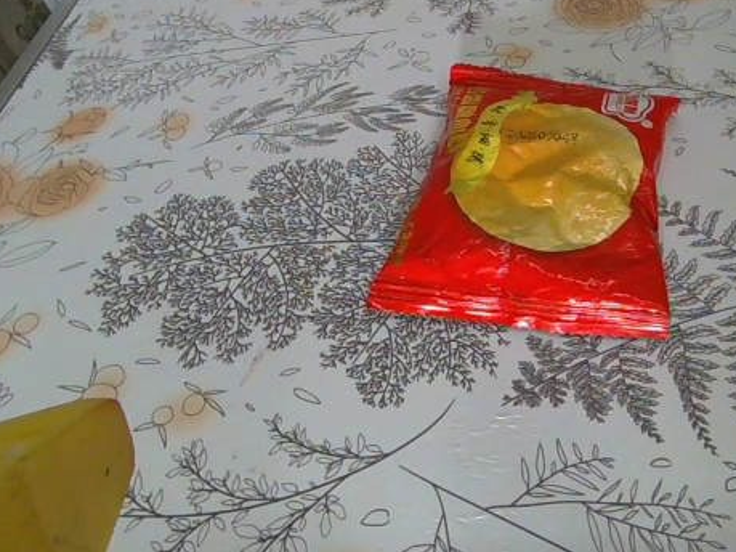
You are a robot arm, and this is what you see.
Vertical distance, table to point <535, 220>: 1.7 cm
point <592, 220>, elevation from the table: 1.7 cm
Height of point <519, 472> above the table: 0.0 cm
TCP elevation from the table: 7.3 cm
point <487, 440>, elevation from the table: 0.0 cm
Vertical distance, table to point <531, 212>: 1.7 cm
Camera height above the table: 16.6 cm
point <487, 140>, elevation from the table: 1.9 cm
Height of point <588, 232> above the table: 1.6 cm
